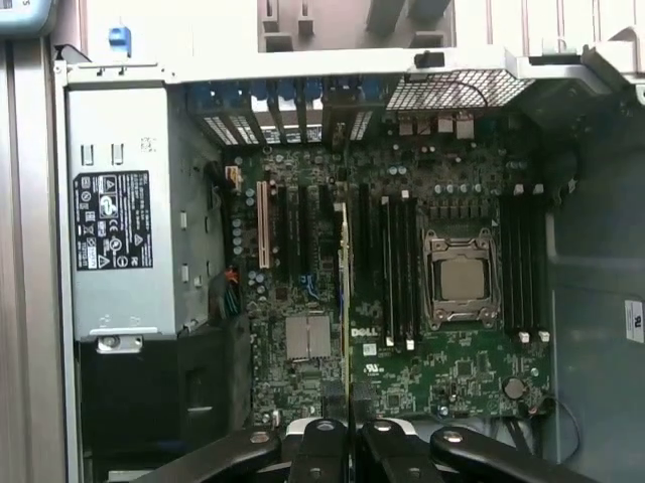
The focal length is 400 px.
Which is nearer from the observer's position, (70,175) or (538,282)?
(70,175)

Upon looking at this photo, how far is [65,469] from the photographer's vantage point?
265 millimetres

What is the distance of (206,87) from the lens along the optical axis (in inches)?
11.36

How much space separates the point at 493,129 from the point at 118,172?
0.351 m

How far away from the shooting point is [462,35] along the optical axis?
426 millimetres

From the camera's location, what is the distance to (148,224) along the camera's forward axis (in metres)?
0.261

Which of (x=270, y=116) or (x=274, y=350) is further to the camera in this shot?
(x=274, y=350)

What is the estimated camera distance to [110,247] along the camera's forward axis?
0.854ft

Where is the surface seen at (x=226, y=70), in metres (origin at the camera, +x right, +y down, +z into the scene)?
(-0.061, -0.114, 0.256)

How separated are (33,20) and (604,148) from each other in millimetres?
539

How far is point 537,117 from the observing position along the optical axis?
35.4 cm

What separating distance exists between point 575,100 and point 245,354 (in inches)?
13.40

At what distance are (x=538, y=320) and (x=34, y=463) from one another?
52.3 cm

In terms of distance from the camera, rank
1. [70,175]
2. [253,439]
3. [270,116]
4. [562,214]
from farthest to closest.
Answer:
[562,214]
[270,116]
[70,175]
[253,439]

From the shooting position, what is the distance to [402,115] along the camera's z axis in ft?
1.253

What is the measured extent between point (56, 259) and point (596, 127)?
0.423 m

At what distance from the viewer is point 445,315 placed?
40.4cm

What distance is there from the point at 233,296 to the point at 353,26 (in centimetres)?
30.8

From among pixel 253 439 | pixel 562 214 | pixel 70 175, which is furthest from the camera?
pixel 562 214

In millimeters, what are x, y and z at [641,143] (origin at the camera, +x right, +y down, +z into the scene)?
(234, -76, 288)

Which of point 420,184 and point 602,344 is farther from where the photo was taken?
point 420,184

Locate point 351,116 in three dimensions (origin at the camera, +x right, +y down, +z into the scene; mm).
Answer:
(24, -106, 321)

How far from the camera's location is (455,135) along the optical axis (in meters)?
0.382
